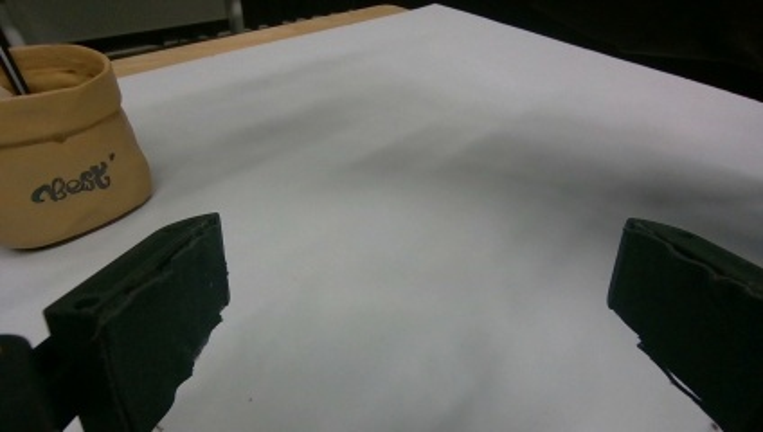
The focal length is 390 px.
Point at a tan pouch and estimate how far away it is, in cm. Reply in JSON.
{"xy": [74, 175], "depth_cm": 18.9}
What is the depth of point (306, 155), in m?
0.284
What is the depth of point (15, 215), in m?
0.183
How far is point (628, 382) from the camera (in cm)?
17.3
